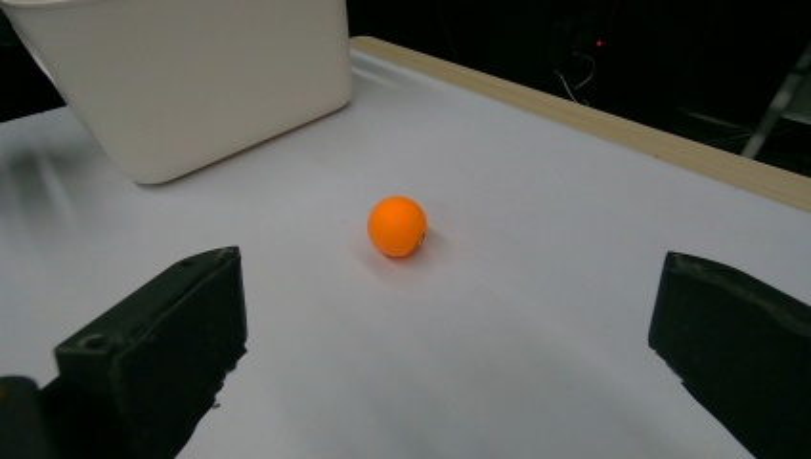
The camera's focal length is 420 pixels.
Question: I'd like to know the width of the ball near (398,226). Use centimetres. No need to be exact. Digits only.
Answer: 4

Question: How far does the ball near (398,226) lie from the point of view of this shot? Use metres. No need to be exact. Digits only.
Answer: 0.26

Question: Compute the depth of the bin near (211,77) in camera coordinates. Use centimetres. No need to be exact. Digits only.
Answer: 34

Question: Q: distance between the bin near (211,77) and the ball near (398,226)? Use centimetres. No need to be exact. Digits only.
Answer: 21

